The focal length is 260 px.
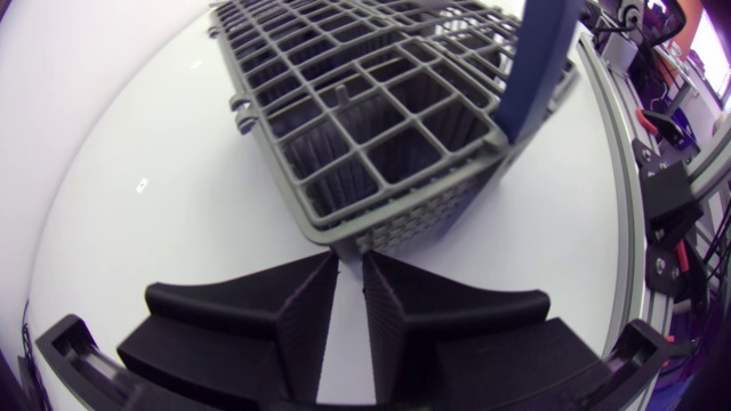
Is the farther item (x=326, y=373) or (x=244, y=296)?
(x=326, y=373)

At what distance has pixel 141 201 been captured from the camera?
22.2 cm

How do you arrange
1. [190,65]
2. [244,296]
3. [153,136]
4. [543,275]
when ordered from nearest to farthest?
[244,296], [543,275], [153,136], [190,65]

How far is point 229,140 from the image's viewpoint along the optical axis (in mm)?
243

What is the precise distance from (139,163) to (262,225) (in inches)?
8.78

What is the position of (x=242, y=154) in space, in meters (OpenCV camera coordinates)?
(-0.108, -0.030, 0.232)

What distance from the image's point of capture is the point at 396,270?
78 millimetres

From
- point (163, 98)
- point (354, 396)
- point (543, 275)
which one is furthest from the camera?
point (163, 98)

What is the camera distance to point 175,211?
21.0 centimetres

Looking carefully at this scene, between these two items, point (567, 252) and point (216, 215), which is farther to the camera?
point (216, 215)

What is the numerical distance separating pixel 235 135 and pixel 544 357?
28.0cm

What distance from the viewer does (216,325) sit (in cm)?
3.7

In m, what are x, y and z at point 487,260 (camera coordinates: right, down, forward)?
(0.095, 0.053, 0.163)

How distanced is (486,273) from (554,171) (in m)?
0.123

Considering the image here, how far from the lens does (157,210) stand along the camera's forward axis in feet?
0.700

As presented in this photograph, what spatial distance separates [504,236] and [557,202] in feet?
0.226

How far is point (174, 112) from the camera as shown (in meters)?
0.288

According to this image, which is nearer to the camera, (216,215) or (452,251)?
(452,251)

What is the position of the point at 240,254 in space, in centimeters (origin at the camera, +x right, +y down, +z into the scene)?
(-9.0, 5.3, 18.5)

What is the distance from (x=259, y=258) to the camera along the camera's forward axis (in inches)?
7.16

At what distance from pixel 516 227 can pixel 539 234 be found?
0.023m

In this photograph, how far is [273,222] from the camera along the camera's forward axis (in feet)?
0.641

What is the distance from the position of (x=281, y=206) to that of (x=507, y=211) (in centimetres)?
18.0
